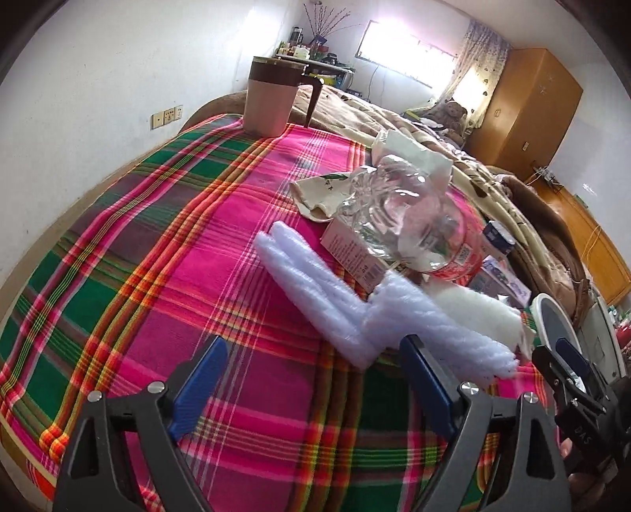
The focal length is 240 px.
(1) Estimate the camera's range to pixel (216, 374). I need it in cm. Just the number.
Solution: 9.6
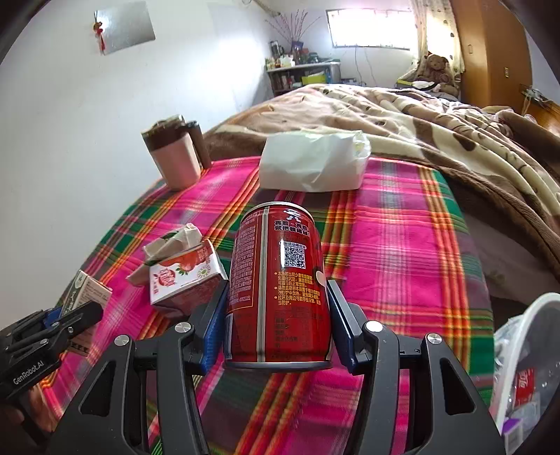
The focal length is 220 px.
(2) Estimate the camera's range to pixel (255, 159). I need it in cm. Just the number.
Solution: 38.5
